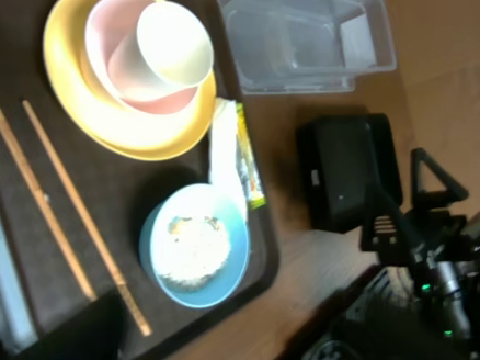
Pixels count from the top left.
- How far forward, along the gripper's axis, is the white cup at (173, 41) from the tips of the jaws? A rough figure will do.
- 26 cm
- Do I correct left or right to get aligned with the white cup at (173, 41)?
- left
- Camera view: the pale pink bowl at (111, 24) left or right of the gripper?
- left
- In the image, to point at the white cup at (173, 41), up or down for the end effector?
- up
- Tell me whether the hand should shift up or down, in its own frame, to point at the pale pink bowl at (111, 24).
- up
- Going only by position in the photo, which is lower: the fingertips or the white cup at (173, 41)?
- the fingertips
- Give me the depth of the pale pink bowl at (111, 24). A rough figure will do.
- 32 cm
